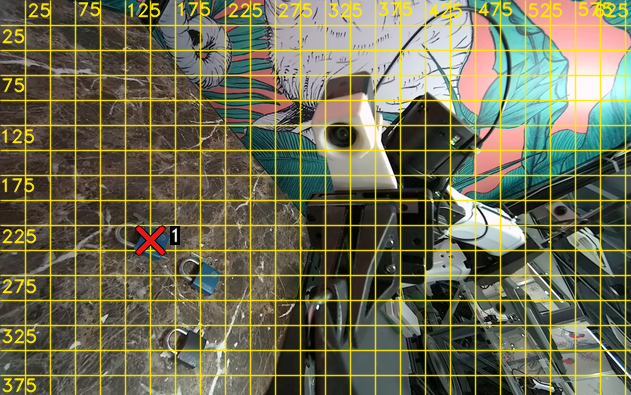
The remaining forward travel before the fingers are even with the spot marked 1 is nineteen centimetres.
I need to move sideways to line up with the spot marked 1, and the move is twenty-two centimetres left.
